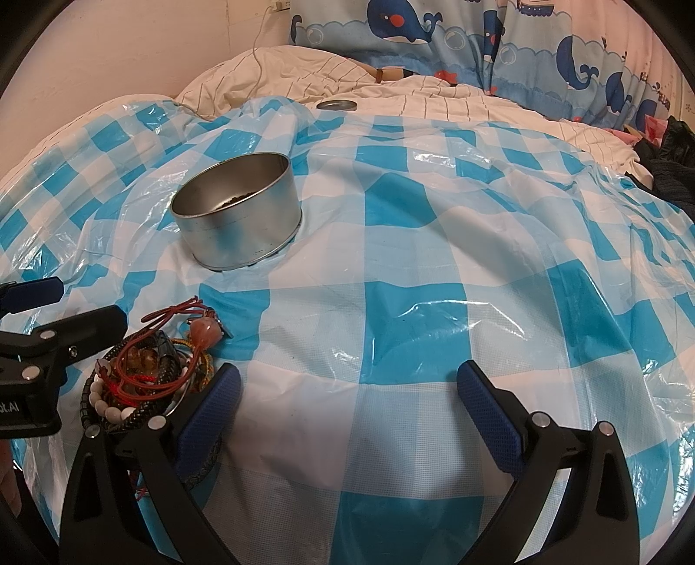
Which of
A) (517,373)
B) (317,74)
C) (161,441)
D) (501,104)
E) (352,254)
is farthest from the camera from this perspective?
(317,74)

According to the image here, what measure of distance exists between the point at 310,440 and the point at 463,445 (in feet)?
0.202

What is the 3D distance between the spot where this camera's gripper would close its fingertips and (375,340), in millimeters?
18

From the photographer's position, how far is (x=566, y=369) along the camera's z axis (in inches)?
3.79

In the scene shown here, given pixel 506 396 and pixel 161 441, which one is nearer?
pixel 161 441

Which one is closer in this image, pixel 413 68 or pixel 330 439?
pixel 330 439

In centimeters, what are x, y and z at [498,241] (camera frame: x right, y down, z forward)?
(8.5, -2.8, 13.3)

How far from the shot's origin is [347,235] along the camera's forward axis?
17.5 cm

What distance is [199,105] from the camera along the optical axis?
49.7cm

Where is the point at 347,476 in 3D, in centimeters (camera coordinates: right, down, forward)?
(-0.1, 6.8, 8.1)

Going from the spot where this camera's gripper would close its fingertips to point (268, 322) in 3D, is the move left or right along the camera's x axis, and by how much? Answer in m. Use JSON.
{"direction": "left", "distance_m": 0.046}

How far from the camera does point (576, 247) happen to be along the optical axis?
5.43 inches

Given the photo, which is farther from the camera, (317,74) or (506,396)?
(317,74)

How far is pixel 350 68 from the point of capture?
705 millimetres

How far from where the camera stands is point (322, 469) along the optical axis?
0.275ft

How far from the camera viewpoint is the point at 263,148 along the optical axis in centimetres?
27.5

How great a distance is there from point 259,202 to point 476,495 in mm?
189

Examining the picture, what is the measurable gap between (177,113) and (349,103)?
16.09 inches

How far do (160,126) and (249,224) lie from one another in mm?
420

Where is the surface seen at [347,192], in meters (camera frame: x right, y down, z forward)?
(-0.001, -0.087, 0.223)

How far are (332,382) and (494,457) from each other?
7.7 cm

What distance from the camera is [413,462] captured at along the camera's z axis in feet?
0.277

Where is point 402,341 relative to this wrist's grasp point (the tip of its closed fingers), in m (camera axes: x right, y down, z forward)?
(0.026, -0.012, 0.001)

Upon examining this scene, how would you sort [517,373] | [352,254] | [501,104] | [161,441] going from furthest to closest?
[501,104] → [352,254] → [517,373] → [161,441]

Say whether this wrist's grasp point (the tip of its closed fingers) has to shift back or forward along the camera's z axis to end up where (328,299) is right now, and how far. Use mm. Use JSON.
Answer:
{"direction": "forward", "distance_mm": 20}

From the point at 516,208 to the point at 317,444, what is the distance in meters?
0.187

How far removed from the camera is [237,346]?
0.133 metres
